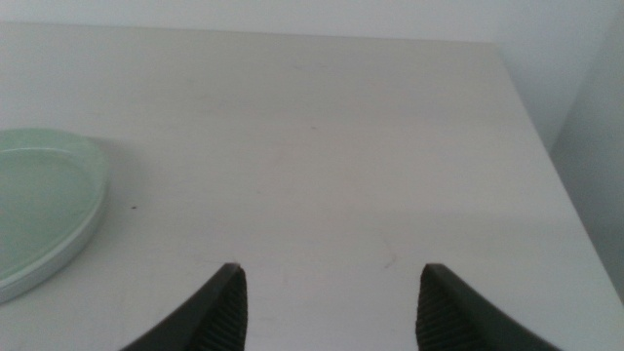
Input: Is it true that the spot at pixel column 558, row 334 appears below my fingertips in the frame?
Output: Yes.
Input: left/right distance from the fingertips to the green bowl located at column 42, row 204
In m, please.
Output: 0.220m left.
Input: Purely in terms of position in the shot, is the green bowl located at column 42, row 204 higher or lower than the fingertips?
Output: Higher.
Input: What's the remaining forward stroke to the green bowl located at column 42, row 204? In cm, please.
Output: About 21.8cm.
